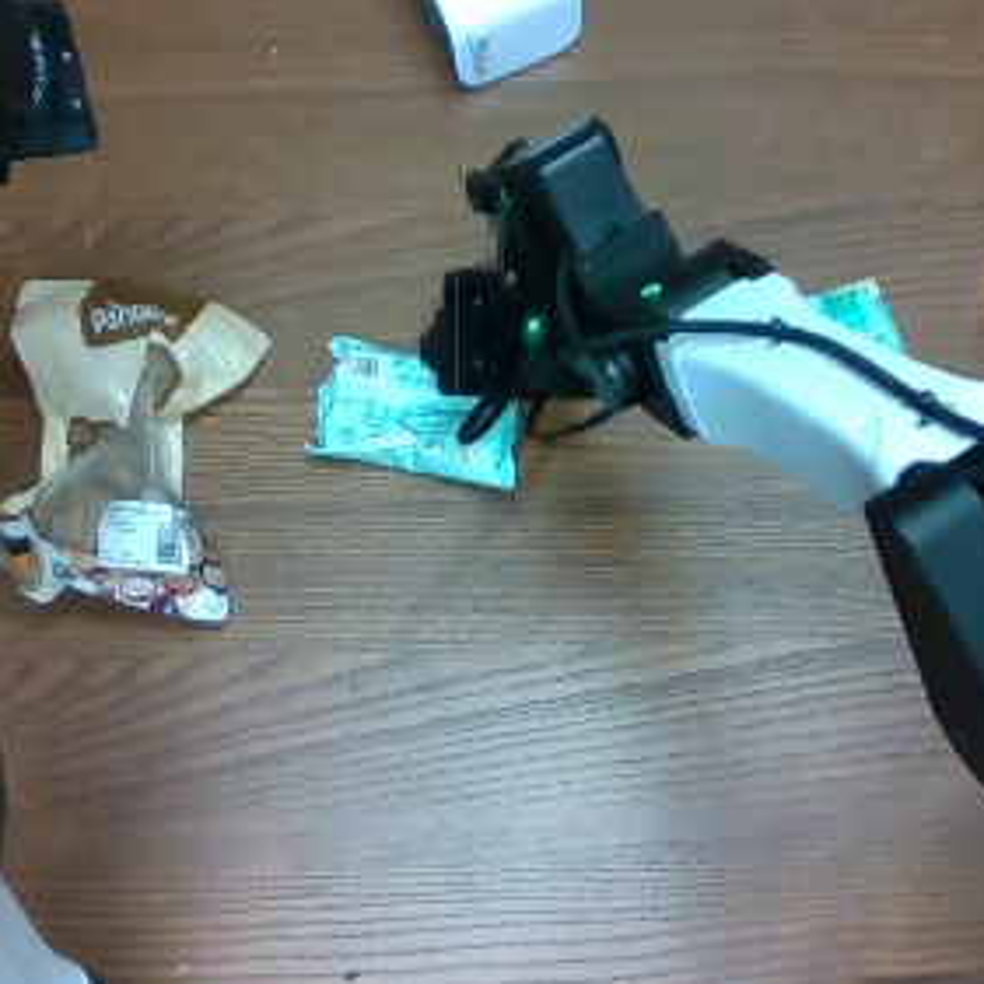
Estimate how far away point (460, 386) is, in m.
0.834
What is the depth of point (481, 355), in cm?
84.3
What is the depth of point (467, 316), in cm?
83.9
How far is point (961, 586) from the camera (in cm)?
50.2
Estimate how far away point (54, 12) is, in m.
0.715
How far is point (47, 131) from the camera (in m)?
0.692
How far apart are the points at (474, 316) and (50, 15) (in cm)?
25.9
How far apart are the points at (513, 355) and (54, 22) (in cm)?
27.8
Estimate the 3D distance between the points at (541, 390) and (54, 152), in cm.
29.0
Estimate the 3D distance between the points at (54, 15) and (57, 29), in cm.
0.6
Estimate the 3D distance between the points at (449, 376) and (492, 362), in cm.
2.5
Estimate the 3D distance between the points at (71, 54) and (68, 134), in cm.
3.6
